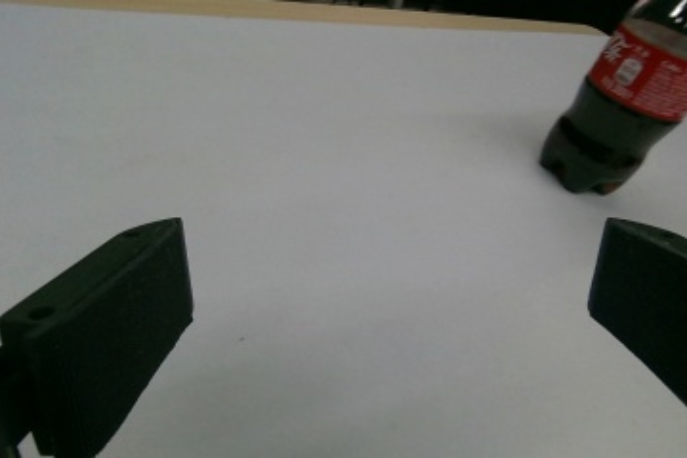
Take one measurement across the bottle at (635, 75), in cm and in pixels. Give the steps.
Actual span ≈ 6.2 cm
Endpoints: (605, 48), (682, 118)
Span in pixels = √((682 − 605)² + (118 − 48)²) = 104 px
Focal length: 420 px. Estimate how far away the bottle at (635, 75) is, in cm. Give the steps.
Depth = focal length × actual span / span in pixels = 420 × 6.2 / 104 = 25.0 cm
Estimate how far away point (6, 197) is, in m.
0.173
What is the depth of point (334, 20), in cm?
36.2
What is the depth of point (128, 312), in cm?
6.9
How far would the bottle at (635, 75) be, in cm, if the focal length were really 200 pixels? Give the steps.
Depth = focal length × actual span / span in pixels = 200 × 6.2 / 104 = 11.9 cm
